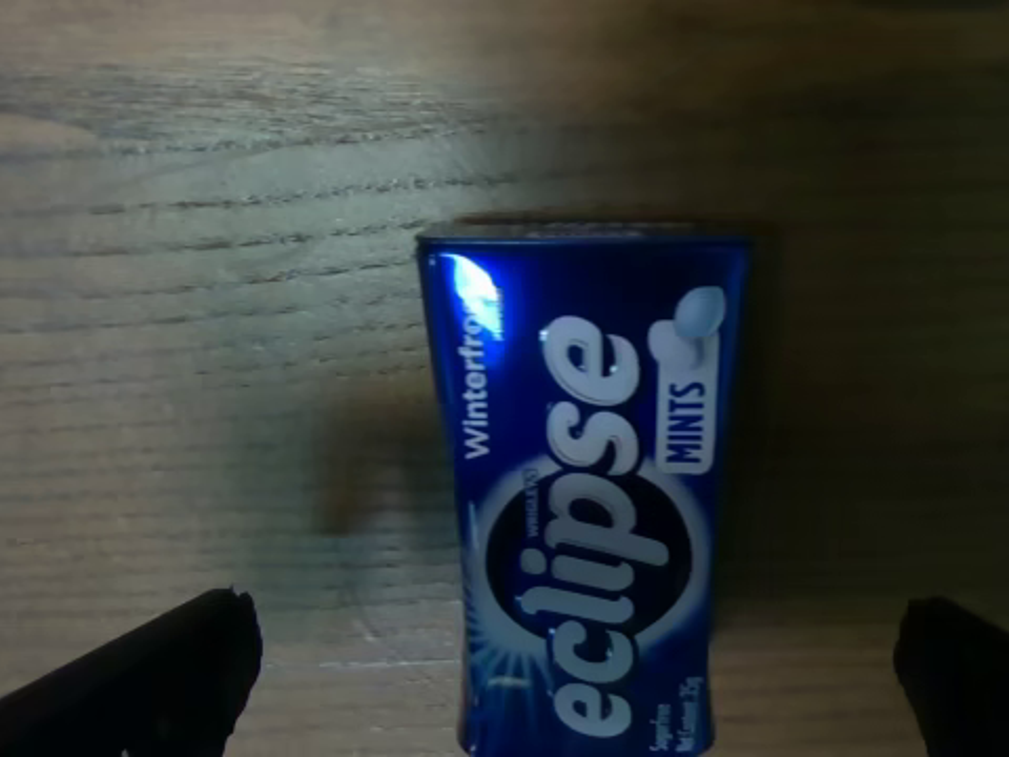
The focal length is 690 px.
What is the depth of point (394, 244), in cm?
9.7
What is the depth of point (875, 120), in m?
0.094
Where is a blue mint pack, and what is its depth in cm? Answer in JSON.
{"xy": [581, 312], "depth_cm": 7.8}
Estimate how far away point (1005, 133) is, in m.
0.095
